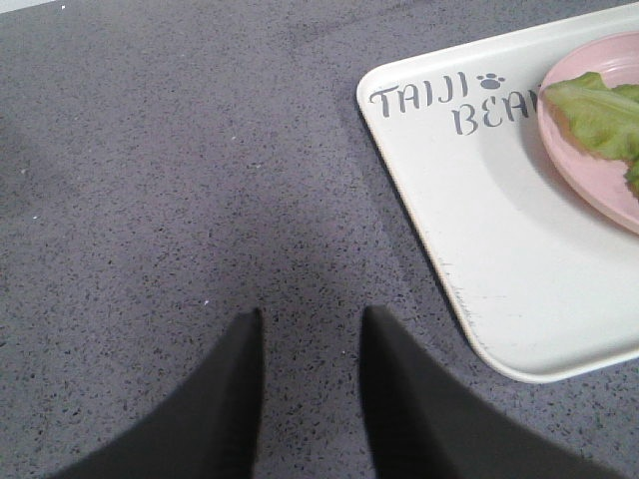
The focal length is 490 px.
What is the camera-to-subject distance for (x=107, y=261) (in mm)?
332

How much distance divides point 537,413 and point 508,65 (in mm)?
277

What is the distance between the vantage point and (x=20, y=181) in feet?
1.262

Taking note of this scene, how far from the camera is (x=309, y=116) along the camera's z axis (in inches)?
15.61

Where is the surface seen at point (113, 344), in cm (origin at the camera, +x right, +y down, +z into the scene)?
(-11.6, 7.7, 29.6)

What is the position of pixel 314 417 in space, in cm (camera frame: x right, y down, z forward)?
(0.4, 10.5, 25.8)

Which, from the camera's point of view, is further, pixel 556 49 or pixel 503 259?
pixel 556 49

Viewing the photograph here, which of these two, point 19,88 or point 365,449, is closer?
point 365,449

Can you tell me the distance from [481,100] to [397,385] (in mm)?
346

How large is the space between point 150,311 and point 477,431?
268 mm

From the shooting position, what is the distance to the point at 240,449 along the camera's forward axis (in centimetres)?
8.0

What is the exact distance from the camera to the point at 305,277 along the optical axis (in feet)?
1.011

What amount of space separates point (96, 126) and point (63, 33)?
0.158 metres

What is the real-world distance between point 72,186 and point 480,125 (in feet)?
1.026

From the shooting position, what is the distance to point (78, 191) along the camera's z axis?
37.2cm

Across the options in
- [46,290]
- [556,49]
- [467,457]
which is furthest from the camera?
[556,49]

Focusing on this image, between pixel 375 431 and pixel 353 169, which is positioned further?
pixel 353 169

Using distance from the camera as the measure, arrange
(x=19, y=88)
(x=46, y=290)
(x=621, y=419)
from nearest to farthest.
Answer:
(x=621, y=419) → (x=46, y=290) → (x=19, y=88)

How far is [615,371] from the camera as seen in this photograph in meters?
0.258

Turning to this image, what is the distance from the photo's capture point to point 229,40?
18.42 inches

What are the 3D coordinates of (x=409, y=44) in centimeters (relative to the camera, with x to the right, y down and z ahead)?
(9.1, -15.4, 43.6)

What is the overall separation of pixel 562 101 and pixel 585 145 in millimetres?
33

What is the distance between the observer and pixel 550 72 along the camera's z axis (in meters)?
0.356
